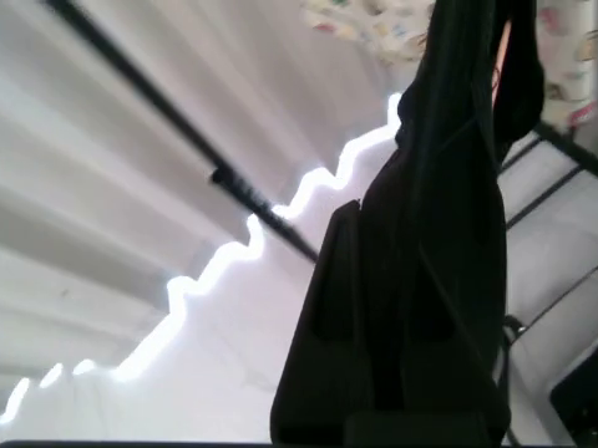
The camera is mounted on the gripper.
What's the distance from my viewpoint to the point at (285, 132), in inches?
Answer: 49.3 in
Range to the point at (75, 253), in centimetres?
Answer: 117.5 cm
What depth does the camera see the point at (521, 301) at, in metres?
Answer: 1.005 m
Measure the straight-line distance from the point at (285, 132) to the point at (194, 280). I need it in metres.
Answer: 0.604 m
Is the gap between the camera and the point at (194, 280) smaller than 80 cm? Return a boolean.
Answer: false
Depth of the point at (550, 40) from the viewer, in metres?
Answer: 0.479 m
